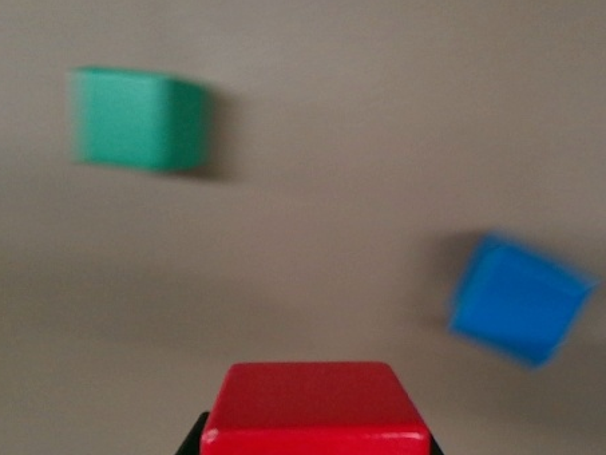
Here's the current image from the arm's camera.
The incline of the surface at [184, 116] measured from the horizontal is 88 degrees.
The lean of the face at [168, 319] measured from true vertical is 90 degrees.
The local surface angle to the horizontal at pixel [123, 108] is 3 degrees.
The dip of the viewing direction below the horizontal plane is 72 degrees.
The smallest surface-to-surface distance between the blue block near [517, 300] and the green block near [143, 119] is 16.4 centimetres.
